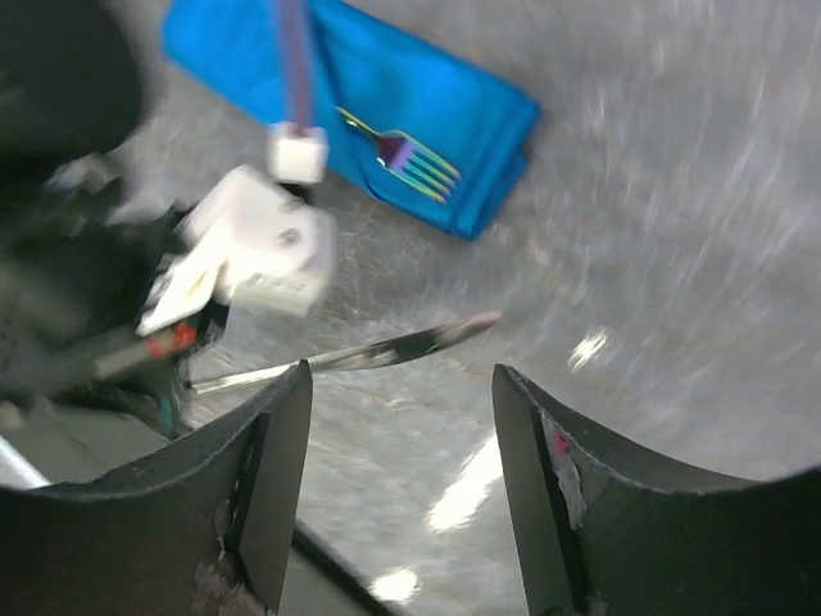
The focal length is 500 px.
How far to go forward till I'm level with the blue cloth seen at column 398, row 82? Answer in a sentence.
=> Along the gripper's pointing direction, the blue cloth seen at column 398, row 82 lies ahead of the fingertips by 21 centimeters.
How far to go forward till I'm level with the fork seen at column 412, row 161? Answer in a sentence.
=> Along the gripper's pointing direction, the fork seen at column 412, row 161 lies ahead of the fingertips by 18 centimeters.
